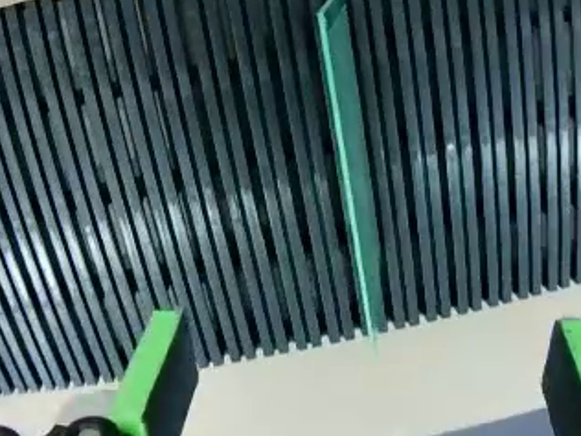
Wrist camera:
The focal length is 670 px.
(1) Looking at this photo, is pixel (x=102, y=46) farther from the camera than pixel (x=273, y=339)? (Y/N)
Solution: N
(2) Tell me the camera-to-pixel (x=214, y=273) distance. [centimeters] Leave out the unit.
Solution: 29.0
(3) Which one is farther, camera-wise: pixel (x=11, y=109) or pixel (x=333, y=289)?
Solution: pixel (x=333, y=289)
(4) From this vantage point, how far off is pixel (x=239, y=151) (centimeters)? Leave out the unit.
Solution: 26.7
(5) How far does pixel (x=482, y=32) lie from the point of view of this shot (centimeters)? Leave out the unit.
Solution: 25.4
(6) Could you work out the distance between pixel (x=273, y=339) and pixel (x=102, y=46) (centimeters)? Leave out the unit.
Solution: 15.4
